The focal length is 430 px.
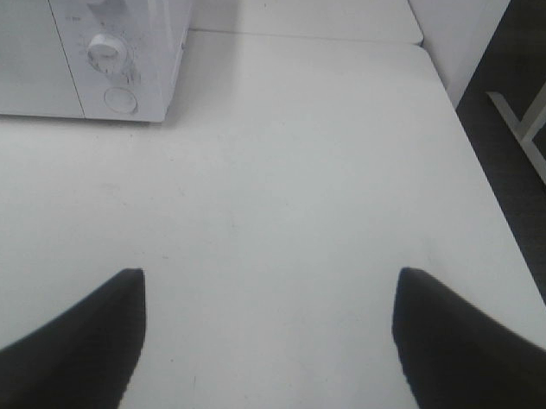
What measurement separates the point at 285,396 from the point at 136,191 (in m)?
0.258

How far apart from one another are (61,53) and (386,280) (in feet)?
1.315

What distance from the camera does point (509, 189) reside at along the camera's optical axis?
5.085 ft

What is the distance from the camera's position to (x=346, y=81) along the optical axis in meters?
0.630

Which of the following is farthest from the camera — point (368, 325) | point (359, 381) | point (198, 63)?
point (198, 63)

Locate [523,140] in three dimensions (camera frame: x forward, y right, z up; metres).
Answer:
(1.689, 0.973, 0.251)

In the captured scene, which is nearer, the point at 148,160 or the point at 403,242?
the point at 403,242

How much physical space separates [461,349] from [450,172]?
0.474m

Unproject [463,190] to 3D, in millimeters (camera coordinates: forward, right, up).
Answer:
(505, 221, 17)

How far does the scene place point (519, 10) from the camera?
230.4 cm

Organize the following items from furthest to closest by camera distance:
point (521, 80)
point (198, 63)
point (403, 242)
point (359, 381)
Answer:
point (521, 80), point (198, 63), point (403, 242), point (359, 381)

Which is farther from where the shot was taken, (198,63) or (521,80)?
(521,80)

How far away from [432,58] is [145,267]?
1.848 feet

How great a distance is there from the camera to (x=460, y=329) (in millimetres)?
89

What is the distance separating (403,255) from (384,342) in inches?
3.80

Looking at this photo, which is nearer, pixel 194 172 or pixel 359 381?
pixel 359 381

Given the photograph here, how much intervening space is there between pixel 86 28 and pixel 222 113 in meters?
0.191

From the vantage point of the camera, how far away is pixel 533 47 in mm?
2222

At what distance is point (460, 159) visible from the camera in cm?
53.9

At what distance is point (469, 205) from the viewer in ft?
1.608

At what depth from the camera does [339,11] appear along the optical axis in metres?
0.760

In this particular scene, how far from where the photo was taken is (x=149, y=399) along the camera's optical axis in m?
0.339

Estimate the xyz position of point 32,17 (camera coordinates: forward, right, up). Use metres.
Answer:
(0.415, -0.233, 0.182)
